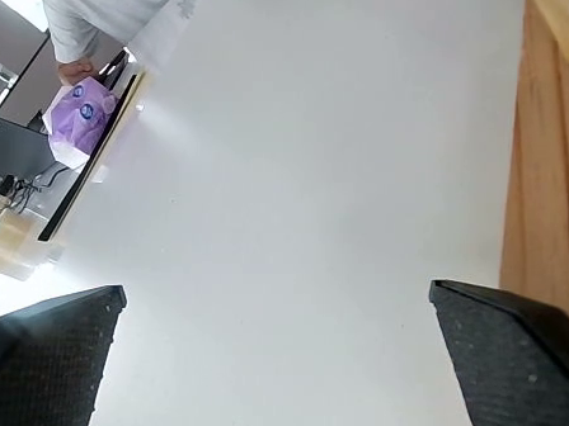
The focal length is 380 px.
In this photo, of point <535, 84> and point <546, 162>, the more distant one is point <535, 84>.
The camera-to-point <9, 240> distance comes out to 59.6 centimetres.
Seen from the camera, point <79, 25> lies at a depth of 107.6 centimetres.
